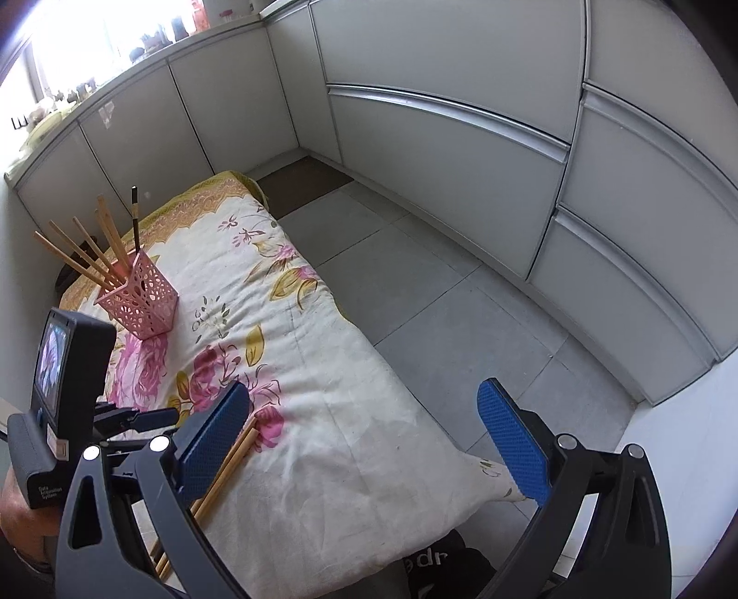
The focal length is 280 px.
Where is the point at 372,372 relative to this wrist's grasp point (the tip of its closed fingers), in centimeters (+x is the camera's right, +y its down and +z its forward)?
(0.7, 2.4, 11.8)

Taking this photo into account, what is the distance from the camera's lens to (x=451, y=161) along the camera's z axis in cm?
52.9

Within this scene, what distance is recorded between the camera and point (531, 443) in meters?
0.066

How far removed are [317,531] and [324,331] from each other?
0.189 m

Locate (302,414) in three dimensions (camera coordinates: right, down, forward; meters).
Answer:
(-0.054, 0.097, 0.234)

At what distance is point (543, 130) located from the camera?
1.022 ft

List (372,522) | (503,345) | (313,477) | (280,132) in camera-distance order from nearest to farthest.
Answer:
(372,522) < (313,477) < (503,345) < (280,132)

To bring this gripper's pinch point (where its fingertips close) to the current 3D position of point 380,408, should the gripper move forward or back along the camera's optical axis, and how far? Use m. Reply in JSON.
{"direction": "forward", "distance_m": 0.097}

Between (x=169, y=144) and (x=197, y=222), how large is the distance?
0.707 metres

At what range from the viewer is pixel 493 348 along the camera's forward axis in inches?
22.48

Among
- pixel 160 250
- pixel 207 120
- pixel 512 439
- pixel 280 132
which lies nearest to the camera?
pixel 512 439

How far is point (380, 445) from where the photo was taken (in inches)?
8.16

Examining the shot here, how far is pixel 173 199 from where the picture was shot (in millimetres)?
538

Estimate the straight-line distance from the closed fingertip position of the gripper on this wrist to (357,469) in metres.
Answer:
0.116

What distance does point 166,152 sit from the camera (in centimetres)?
78.8

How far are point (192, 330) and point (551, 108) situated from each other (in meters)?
0.591

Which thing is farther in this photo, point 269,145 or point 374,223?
point 269,145

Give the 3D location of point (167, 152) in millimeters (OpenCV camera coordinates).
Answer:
(-766, -594, 793)

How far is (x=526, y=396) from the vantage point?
49.6cm

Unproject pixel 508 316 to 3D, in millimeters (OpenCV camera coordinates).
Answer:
(340, 27, 609)

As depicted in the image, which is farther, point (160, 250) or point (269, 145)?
point (269, 145)

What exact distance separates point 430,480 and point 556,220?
45.0 cm

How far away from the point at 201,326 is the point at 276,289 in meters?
0.110

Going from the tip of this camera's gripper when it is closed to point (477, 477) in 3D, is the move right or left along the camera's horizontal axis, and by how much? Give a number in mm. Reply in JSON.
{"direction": "right", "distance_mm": 89}

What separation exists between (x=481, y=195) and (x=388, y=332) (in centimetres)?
36.3

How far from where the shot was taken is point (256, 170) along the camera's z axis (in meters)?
1.109

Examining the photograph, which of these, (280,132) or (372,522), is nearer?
(372,522)
